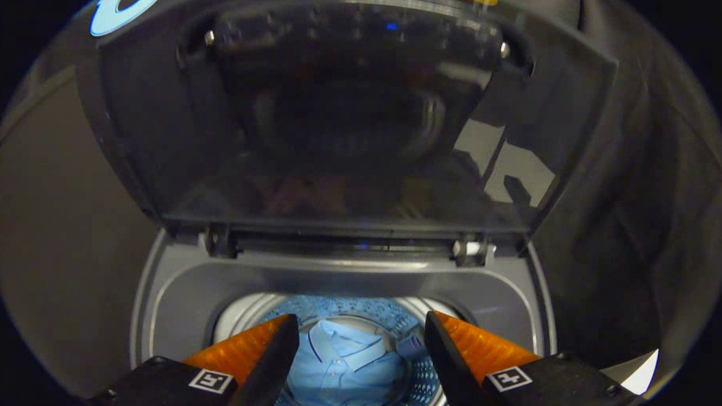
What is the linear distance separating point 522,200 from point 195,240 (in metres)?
0.294

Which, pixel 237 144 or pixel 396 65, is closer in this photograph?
pixel 396 65

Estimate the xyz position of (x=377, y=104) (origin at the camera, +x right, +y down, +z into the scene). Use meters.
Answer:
(0.009, -0.061, 0.131)

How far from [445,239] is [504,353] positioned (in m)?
0.137

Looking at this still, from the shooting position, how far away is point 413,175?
16.7cm

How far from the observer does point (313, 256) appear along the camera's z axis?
0.205 m

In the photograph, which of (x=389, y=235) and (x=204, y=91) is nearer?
(x=204, y=91)

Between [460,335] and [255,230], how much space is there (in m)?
0.179

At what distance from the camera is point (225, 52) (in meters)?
0.101

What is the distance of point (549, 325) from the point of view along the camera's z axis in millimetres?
160

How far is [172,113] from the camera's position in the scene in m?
0.126

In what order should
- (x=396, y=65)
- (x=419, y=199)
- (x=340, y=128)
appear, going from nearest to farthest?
(x=396, y=65) → (x=340, y=128) → (x=419, y=199)

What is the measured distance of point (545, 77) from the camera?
0.110 m

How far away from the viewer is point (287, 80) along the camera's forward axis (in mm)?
117

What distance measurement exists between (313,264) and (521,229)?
187mm

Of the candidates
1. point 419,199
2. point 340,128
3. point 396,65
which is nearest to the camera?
point 396,65

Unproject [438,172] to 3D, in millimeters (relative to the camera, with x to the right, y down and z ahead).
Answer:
(51, -24, 165)

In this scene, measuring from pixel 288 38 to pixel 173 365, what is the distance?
0.172 metres

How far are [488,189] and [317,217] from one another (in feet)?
0.429

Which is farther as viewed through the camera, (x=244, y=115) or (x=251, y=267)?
(x=251, y=267)

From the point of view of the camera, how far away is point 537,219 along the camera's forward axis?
0.645 feet

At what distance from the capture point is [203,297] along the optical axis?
203 mm

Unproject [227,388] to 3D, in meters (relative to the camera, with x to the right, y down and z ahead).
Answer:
(-0.046, 0.071, 0.056)
